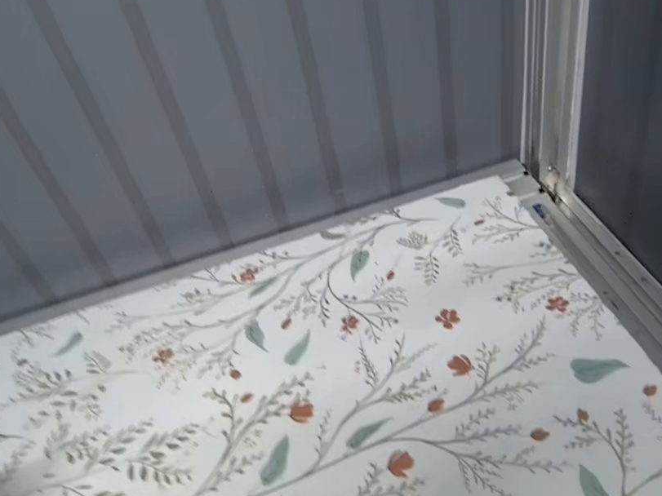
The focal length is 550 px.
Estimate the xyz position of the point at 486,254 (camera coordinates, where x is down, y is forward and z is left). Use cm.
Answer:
(0.5, 41.6, -11.9)

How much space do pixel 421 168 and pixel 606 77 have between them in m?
0.172

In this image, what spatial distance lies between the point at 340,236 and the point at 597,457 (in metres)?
0.259

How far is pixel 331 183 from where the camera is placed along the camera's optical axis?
515 millimetres

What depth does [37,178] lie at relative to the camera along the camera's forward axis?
1.508 ft

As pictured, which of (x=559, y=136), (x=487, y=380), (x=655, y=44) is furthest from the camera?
(x=559, y=136)

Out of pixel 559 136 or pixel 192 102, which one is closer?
pixel 192 102

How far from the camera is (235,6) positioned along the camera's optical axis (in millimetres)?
416

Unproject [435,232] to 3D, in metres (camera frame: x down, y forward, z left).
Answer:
(-0.012, 0.449, -0.086)

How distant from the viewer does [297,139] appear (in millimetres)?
483

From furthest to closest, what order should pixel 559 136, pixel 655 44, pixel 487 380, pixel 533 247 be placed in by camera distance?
1. pixel 559 136
2. pixel 533 247
3. pixel 655 44
4. pixel 487 380

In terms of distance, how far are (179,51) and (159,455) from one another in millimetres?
271

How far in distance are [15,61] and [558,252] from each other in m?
0.411

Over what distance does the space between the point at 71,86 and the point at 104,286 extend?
0.180 m

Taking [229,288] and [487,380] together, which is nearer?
[487,380]

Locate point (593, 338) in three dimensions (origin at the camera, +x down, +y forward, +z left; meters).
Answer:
(0.054, 0.337, -0.166)

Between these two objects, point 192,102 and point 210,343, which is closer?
point 210,343

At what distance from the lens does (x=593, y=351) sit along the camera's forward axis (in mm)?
331

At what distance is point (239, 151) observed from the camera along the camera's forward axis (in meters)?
0.479

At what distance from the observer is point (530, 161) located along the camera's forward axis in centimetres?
52.5

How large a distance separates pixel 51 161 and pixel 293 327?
23.1 cm

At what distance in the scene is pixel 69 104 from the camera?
43.2 centimetres

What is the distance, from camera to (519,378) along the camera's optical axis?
12.97 inches
